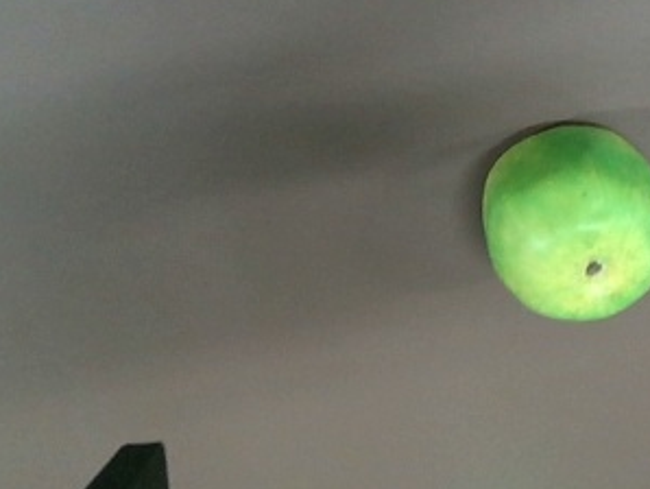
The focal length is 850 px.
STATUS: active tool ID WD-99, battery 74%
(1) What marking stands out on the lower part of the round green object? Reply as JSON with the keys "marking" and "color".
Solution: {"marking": "small spot", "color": "dark"}
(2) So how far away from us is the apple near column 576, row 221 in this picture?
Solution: ~326 mm.
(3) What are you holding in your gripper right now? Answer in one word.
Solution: Nothing
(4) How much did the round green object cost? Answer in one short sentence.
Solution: I can't tell its price from the photo.
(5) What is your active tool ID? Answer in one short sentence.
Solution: My active tool ID is WD-99.
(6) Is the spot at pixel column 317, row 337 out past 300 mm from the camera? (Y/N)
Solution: Y.
